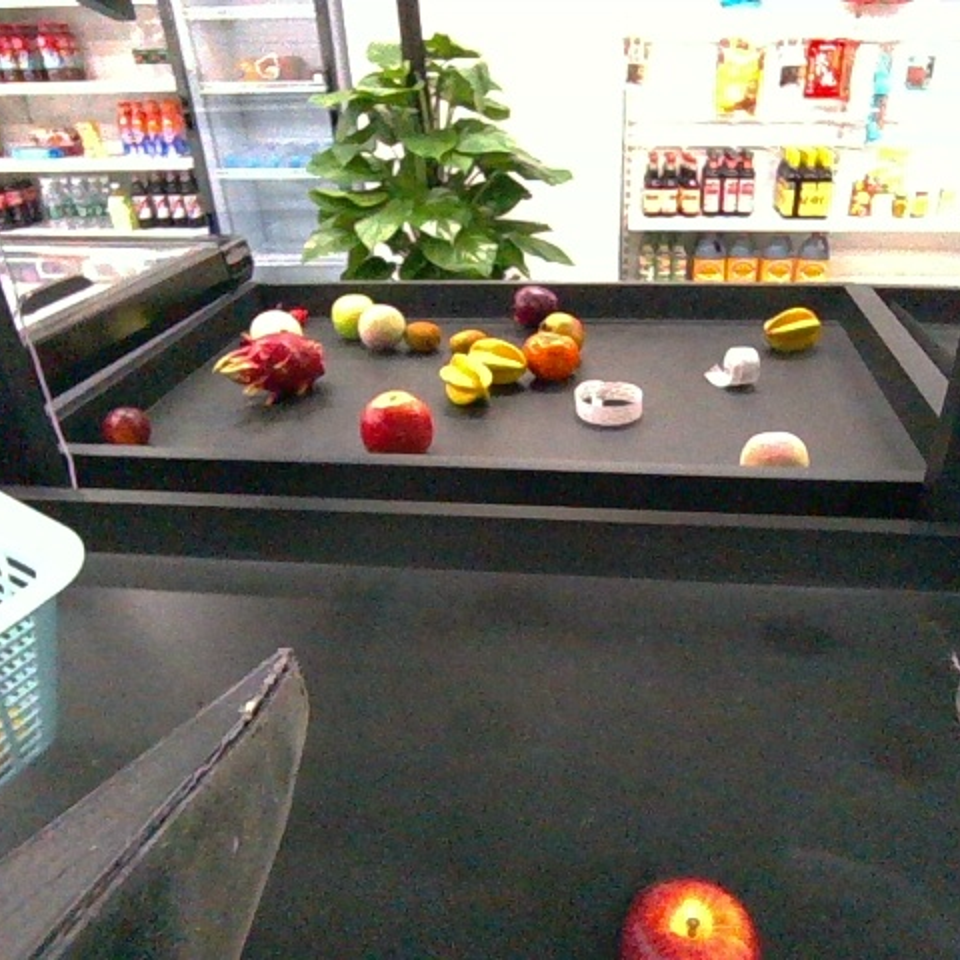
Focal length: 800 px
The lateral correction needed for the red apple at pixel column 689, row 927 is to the right.
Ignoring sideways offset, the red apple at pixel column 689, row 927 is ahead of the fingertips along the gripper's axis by 182 mm.
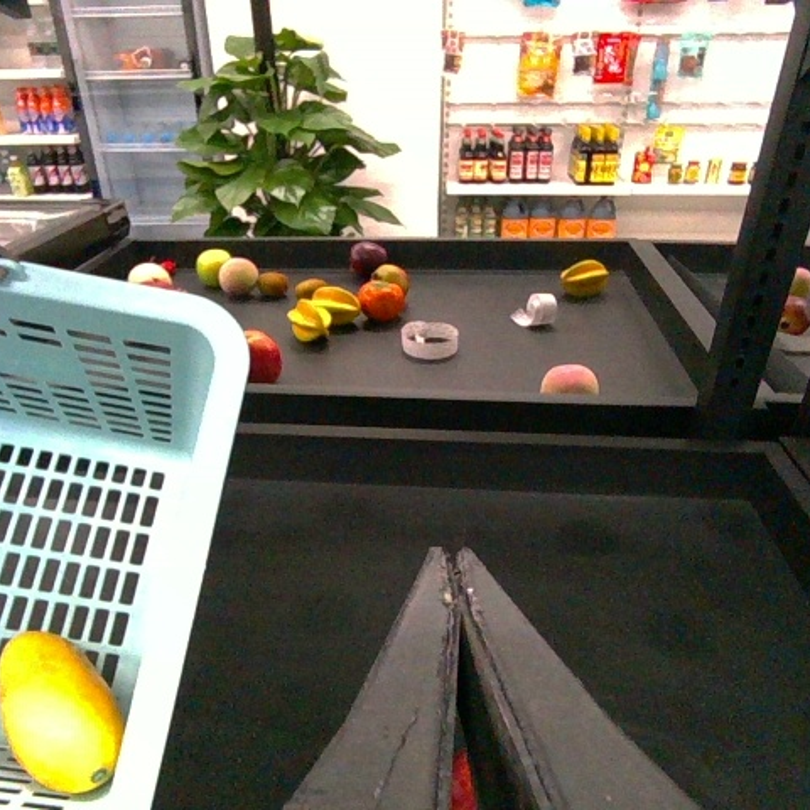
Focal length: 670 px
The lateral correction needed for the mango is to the left.
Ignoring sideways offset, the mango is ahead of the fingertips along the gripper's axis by 158 mm.
